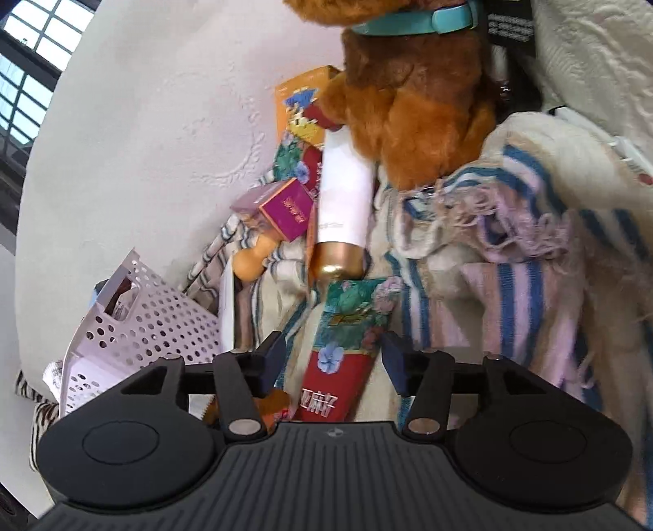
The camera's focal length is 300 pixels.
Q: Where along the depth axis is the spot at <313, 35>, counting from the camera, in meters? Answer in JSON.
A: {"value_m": 0.301}
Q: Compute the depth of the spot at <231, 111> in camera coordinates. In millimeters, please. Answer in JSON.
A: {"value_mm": 358}
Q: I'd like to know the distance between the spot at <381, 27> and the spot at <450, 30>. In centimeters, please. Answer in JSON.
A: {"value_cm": 3.9}
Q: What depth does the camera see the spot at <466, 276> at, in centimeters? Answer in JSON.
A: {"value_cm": 12.2}
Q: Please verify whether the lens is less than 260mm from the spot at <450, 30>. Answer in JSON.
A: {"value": true}
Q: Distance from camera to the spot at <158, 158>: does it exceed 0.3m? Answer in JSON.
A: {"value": true}
